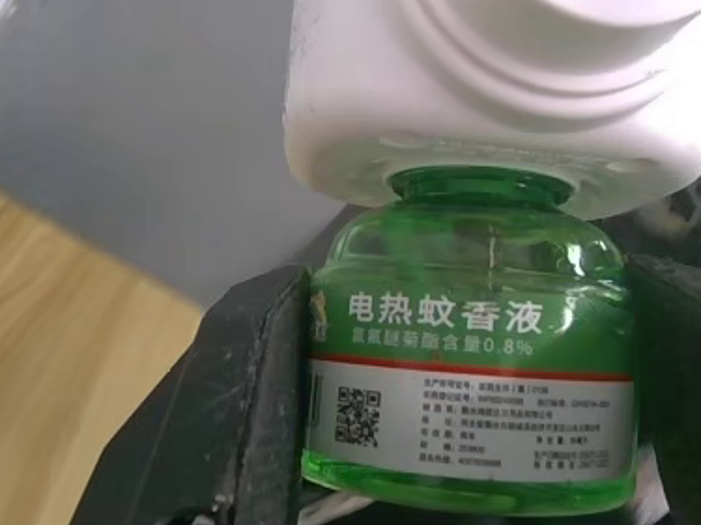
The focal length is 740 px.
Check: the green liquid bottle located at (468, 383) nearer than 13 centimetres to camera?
Yes
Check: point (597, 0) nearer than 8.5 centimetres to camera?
Yes
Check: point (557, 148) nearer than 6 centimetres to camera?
No
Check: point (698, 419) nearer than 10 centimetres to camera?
Yes
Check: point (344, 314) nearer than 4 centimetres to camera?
No
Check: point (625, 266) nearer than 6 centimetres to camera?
No
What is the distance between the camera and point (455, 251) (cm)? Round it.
About 9 centimetres
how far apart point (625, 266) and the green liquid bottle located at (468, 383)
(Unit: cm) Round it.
About 3 centimetres
